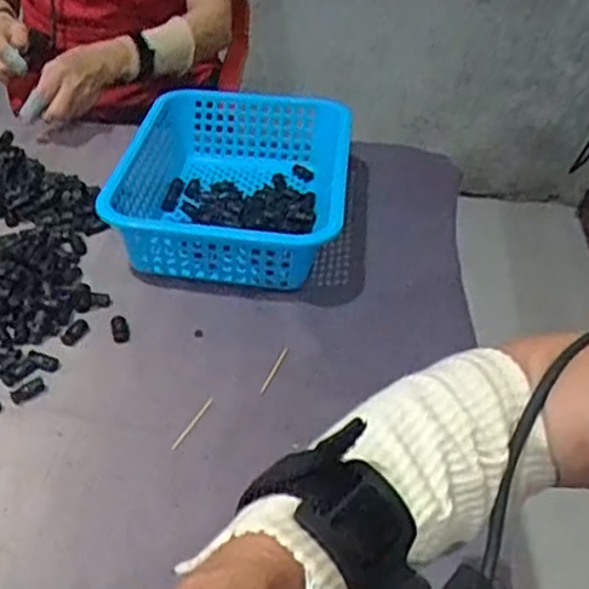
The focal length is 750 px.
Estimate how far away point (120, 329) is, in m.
0.654
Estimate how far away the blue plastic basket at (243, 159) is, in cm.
76.9
